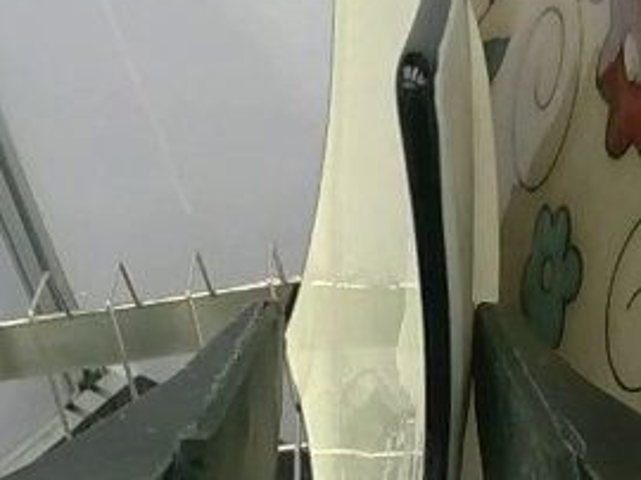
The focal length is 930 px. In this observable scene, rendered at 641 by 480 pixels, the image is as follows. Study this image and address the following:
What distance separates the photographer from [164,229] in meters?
0.744

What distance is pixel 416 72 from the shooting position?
0.109m

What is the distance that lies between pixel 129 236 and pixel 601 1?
0.644 metres

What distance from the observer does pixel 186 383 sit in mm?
109

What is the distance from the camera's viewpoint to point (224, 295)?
370 millimetres

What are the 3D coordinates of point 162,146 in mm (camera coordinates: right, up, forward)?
(-114, 68, 683)

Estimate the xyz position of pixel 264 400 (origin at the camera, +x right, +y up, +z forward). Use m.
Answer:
(-0.007, -0.022, 0.129)

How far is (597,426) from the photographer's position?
0.092 meters

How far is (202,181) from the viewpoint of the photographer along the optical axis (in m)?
0.677

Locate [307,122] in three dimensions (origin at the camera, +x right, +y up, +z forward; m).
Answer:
(-0.007, 0.072, 0.572)

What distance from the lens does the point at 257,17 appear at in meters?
0.550

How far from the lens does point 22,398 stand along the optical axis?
93.1cm

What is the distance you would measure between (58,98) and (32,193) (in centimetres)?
14.4

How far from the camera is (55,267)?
0.897m

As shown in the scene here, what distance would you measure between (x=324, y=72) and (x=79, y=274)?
1.425 ft
